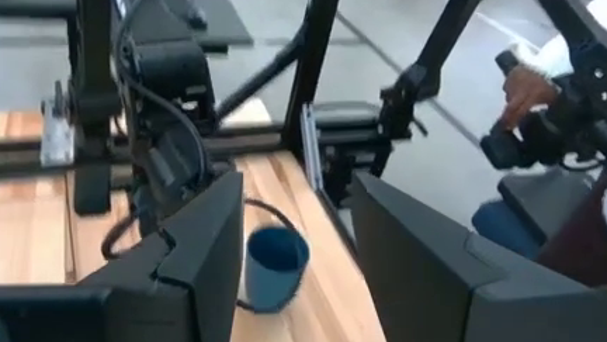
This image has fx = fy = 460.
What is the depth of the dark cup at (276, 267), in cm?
57.5
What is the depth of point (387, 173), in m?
2.179
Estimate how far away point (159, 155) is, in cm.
39.4
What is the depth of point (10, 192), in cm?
68.5
